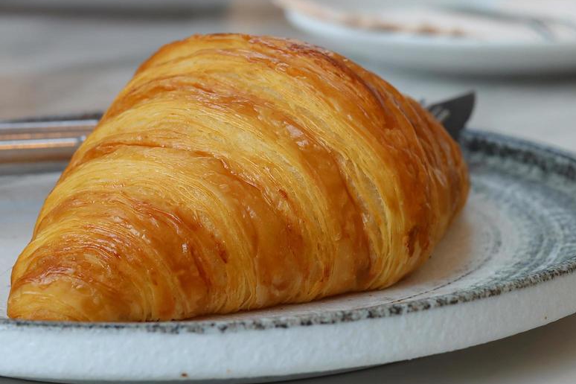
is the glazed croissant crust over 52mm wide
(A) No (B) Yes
B
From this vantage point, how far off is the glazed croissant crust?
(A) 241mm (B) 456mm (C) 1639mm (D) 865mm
B
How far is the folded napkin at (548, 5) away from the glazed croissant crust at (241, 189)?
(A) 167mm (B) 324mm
B
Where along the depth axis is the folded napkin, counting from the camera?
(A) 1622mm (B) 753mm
B
